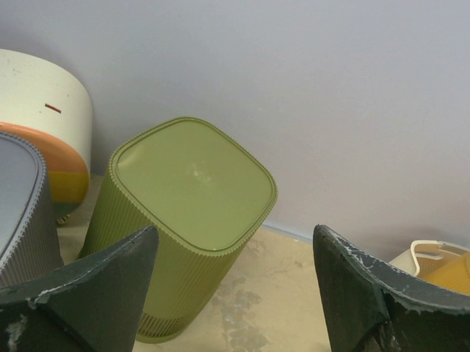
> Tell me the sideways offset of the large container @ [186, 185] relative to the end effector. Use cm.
Left by 7.7 cm
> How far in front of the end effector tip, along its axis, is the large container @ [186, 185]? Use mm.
Approximately 185 mm
